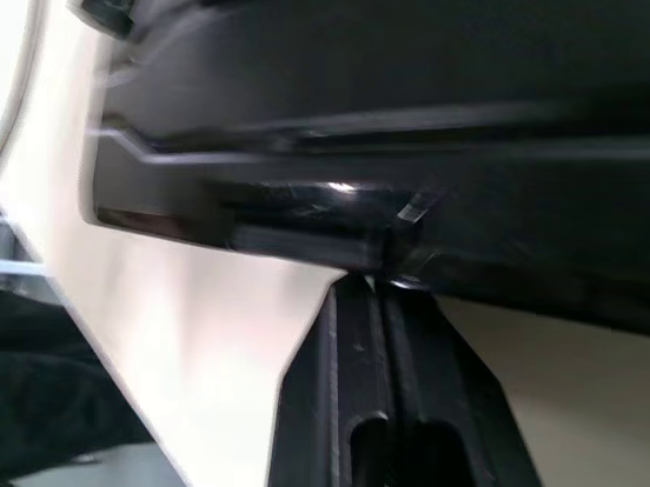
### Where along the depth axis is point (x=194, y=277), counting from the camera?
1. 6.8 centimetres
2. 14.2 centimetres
2. 14.2 centimetres

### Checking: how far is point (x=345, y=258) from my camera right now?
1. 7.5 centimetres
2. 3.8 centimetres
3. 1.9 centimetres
1. 7.5 centimetres

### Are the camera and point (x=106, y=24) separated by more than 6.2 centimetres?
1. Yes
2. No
1. Yes

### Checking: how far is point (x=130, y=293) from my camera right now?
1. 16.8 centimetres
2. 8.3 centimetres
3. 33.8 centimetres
1. 16.8 centimetres

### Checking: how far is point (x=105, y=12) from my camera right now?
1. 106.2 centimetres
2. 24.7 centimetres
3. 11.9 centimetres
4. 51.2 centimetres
3. 11.9 centimetres

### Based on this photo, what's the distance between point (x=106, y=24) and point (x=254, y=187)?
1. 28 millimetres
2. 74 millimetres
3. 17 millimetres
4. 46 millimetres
2. 74 millimetres

